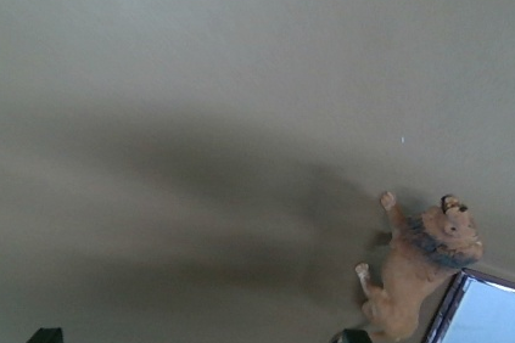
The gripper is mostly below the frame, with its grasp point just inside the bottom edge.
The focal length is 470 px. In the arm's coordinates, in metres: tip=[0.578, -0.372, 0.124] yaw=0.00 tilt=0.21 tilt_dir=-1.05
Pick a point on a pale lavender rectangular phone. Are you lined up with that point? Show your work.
Pale lavender rectangular phone: at (486, 341)
Going straight down, the gripper lands at: (194, 209)
Gap right in the image ~ 0.191 m
Gap up in the image ~ -0.100 m
Image right, in the arm's axes = (cos(yaw), sin(yaw)) = (cos(0.00), sin(0.00)) = (1.000, 0.000)
Image up, in the arm's axes = (-sin(yaw), cos(yaw)) = (0.000, 1.000)
Move = gap right * image right + gap up * image up = 0.191 * (1.000, 0.000) + (-0.100) * (0.000, 1.000) = (0.191, -0.100) m
Target = tip + move = (0.578, -0.372) + (0.191, -0.100) = (0.769, -0.472) m
Distance to move = sqrt(0.191**2 + (-0.100)**2) = 0.216 m
Lined up (within 0.02 m)? 0.216 >= 0.02, so no
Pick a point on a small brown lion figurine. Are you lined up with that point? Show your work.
Small brown lion figurine: at (413, 273)
Going straight down, the gripper lands at: (194, 209)
Gap right in the image ~ 0.117 m
Gap up in the image ~ -0.025 m
Image right, in the arm's axes = (cos(yaw), sin(yaw)) = (cos(0.00), sin(0.00)) = (1.000, 0.000)
Image up, in the arm's axes = (-sin(yaw), cos(yaw)) = (0.000, 1.000)
Move = gap right * image right + gap up * image up = 0.117 * (1.000, 0.000) + (-0.025) * (0.000, 1.000) = (0.117, -0.025) m
Target = tip + move = (0.578, -0.372) + (0.117, -0.025) = (0.695, -0.397) m
Distance to move = sqrt(0.117**2 + (-0.025)**2) = 0.120 m
Lined up (within 0.02 m)? 0.120 >= 0.02, so no
